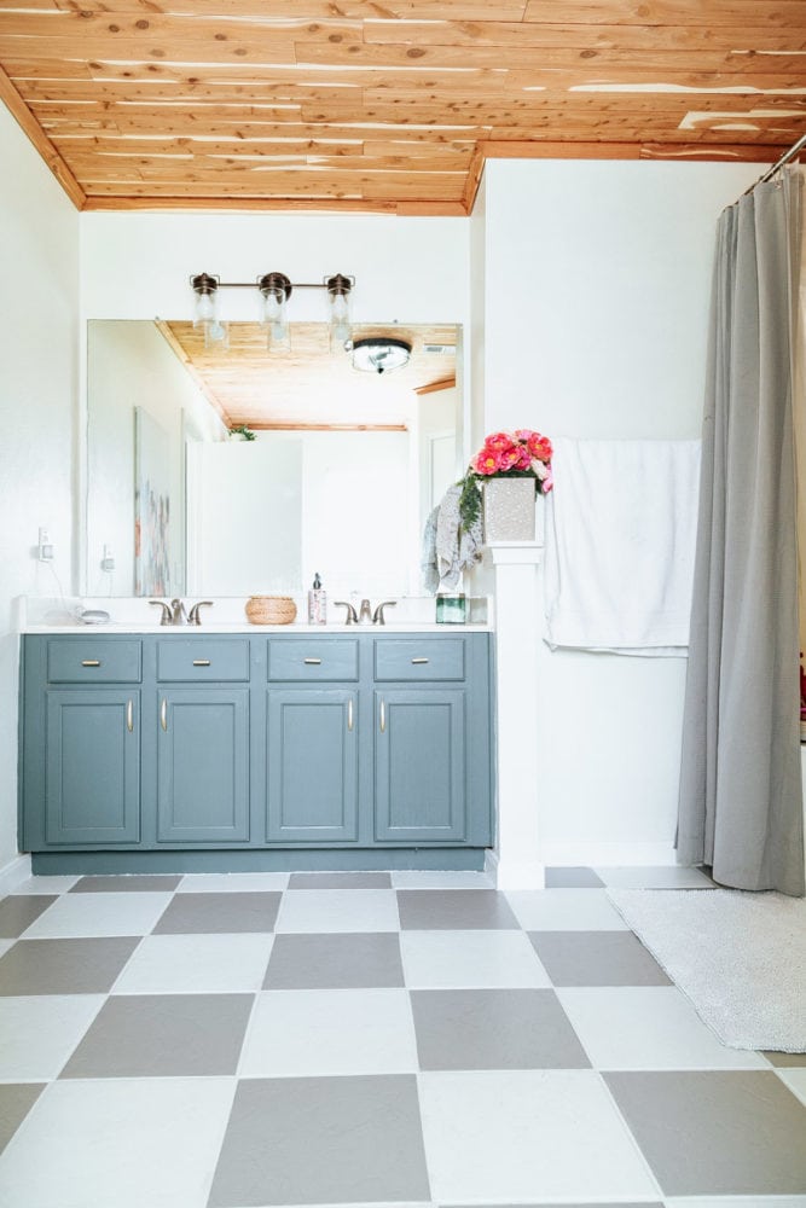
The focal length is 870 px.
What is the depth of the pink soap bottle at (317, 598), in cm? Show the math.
Endpoints: (316, 571), (316, 625)
True size ≈ 21.0 cm
Size in the image = 625 - 571 = 54 px
Distance from the camera = focal length × true size / size in the image = 870 × 21.0 / 54 = 338.3 cm
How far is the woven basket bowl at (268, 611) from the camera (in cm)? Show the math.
Endpoints: (244, 611), (297, 611)
True size ≈ 19.5 cm
Size in the image = 297 - 244 = 53 px
Distance from the camera = focal length × true size / size in the image = 870 × 19.5 / 53 = 320.1 cm
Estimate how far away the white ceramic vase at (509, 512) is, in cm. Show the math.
Endpoints: (509, 477), (509, 545)
True size ≈ 22.6 cm
Size in the image = 545 - 477 = 68 px
Distance from the camera = focal length × true size / size in the image = 870 × 22.6 / 68 = 289.1 cm
